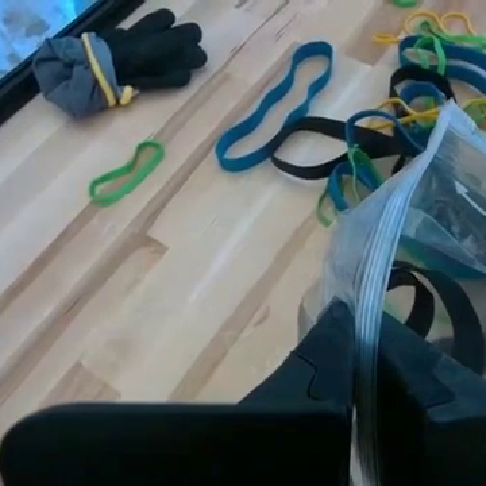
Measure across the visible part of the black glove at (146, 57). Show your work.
Real size ≈ 8.7 cm
Edge pixels: (116, 69), (201, 36)
Size in the image = √((201 - 116)² + (69 - 36)²) = 91 px
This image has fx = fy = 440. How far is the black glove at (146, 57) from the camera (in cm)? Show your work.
Distance = focal length × real size / size in the image = 440 × 8.7 / 91 = 42.1 cm
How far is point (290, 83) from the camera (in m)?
0.403
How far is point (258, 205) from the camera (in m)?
0.348
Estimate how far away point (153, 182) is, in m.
0.366
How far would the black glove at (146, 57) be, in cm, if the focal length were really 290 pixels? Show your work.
Distance = focal length × real size / size in the image = 290 × 8.7 / 91 = 27.7 cm
